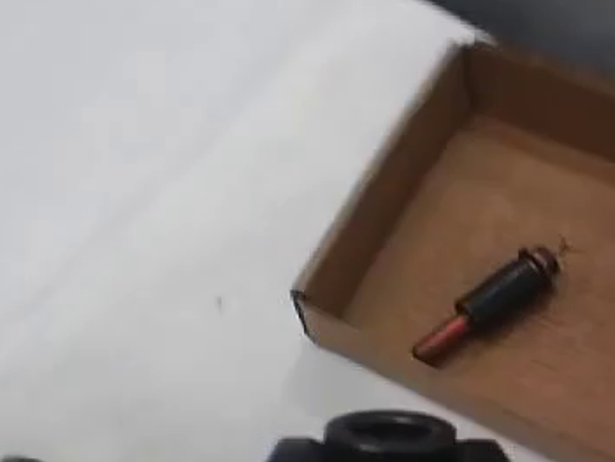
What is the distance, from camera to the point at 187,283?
404 mm

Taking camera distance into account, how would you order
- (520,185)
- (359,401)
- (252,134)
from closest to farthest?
(359,401) → (520,185) → (252,134)

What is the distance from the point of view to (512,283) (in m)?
0.36

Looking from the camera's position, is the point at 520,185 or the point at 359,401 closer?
the point at 359,401

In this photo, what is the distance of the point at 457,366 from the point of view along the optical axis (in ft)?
1.18

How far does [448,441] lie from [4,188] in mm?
377

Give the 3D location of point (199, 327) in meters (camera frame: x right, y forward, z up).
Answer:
(-0.048, 0.391, -0.043)

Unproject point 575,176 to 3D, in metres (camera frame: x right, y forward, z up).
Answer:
(0.128, 0.404, 0.026)

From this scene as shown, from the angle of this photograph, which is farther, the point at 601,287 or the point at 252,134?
the point at 252,134

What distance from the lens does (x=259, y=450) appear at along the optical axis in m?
0.36

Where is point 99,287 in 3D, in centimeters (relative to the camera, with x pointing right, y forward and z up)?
(-9.5, 41.0, -2.6)

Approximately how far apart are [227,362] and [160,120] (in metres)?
0.14

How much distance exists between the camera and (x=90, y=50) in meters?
0.49

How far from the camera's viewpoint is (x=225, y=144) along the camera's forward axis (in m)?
0.44

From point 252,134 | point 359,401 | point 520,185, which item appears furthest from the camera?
point 252,134

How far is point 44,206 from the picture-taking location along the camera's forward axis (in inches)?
17.27

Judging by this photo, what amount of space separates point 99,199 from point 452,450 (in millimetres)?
349

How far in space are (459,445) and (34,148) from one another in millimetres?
387

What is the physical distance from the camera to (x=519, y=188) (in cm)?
40.5

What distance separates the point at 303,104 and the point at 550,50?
0.441 ft

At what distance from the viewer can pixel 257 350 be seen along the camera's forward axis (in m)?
0.38

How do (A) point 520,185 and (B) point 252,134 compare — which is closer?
(A) point 520,185

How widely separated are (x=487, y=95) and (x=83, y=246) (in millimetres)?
208
